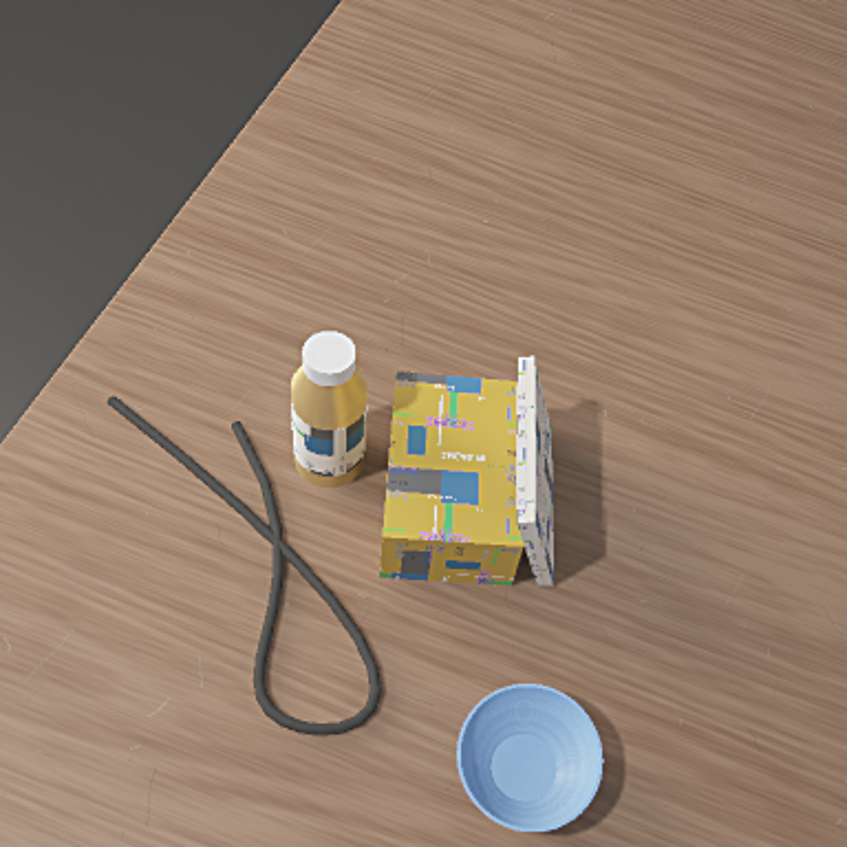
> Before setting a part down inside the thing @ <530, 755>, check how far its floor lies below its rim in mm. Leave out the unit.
25
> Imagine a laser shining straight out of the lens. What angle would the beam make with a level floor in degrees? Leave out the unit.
57
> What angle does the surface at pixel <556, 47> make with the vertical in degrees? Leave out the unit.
90
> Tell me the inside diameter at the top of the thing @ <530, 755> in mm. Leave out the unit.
79
